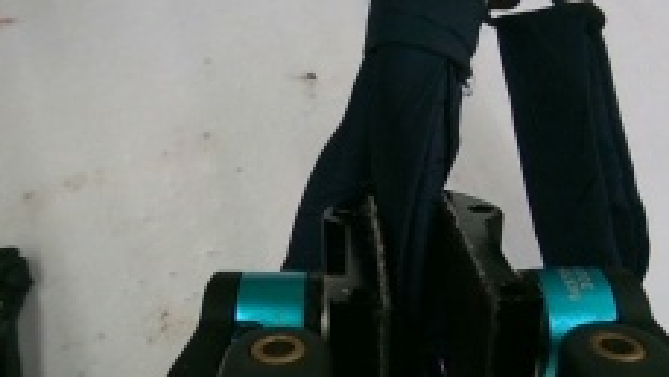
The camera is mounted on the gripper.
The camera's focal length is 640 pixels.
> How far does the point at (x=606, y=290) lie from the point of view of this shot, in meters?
0.079
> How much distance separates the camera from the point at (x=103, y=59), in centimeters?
27.1
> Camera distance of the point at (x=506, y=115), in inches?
10.3
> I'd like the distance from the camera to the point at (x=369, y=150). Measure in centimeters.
9.8
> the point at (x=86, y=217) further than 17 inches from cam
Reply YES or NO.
NO
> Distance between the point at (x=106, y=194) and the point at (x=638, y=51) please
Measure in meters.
0.232
